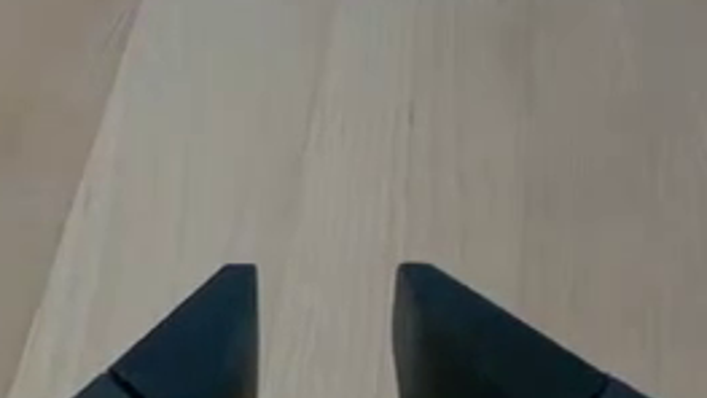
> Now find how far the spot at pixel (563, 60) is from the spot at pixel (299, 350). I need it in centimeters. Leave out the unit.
9.2
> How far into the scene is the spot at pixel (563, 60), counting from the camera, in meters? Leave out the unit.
0.207
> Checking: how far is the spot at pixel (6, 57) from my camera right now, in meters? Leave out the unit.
0.199
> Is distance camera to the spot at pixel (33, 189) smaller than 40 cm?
yes
